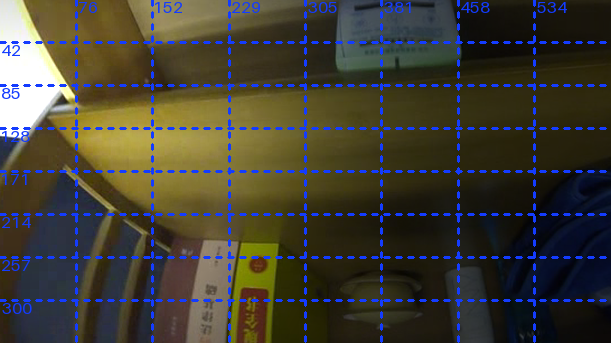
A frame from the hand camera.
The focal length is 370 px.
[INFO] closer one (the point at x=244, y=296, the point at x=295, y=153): The point at x=295, y=153
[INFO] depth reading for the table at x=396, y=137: 8 inches
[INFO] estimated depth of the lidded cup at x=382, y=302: 14 inches
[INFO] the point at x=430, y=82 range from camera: 6 inches
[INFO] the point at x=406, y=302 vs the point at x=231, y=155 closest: The point at x=231, y=155
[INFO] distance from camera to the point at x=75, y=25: 9 inches
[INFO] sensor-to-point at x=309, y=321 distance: 14 inches
